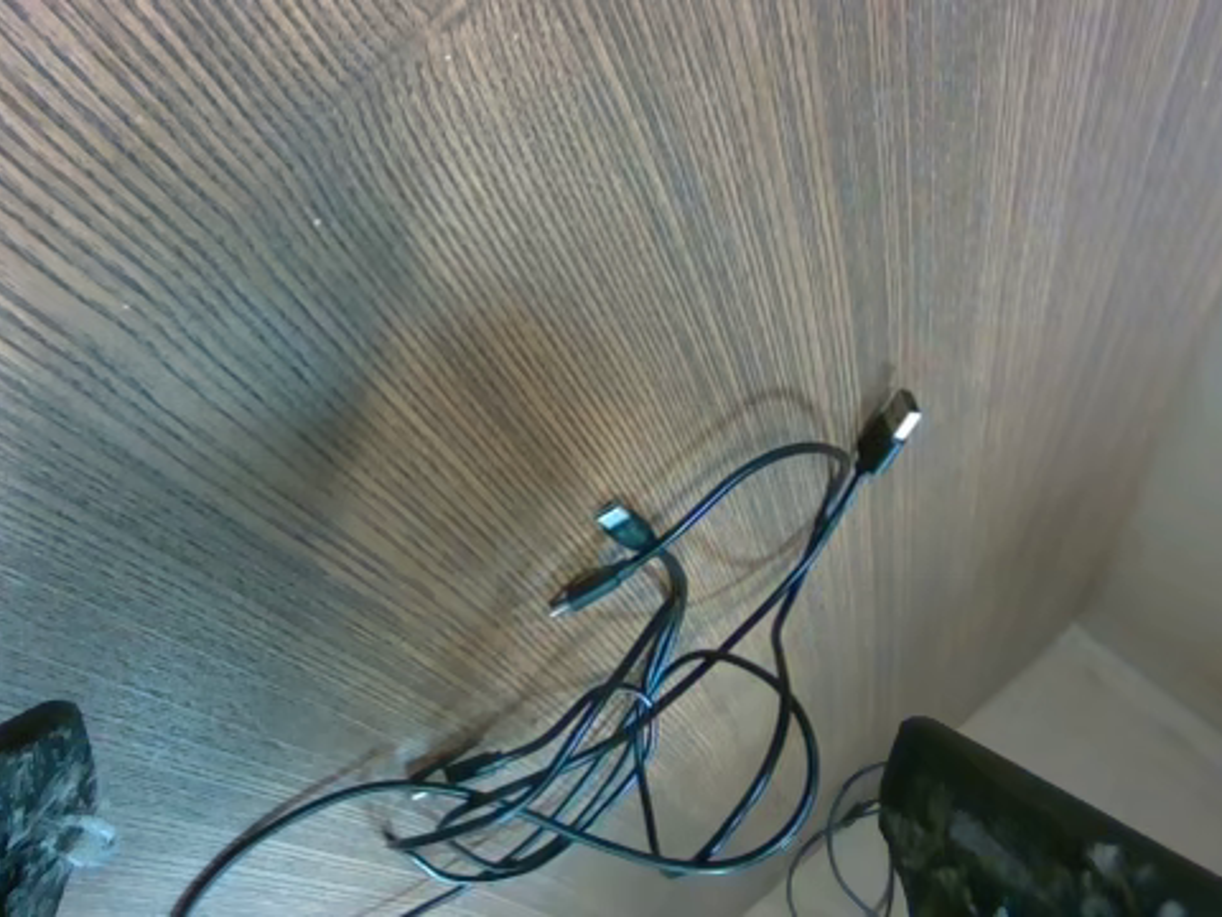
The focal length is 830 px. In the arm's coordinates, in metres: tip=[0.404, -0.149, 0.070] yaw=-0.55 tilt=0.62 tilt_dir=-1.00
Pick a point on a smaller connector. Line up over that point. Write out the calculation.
Smaller connector: pixel (894, 421)
Where the gripper would land: (245, 392)
Error right in the image ≈ 0.215 m
Error up in the image ≈ -0.091 m
Image right, in the arm's axes = (cos(yaw), sin(yaw)) = (cos(-0.55), sin(-0.55)) = (0.853, -0.523)
Image up, in the arm's axes = (-sin(yaw), cos(yaw)) = (0.523, 0.853)
Move = error right × image right + error up × image up = 0.215 × (0.853, -0.523) + (-0.091) × (0.523, 0.853) = (0.136, -0.190) m
Goal = tip + move = (0.404, -0.149) + (0.136, -0.190) = (0.540, -0.339) m
Distance to move = √(0.136² + (-0.190)²) = 0.234 m
Already lined up (within 0.02 m)? 0.234 ≥ 0.02, so no
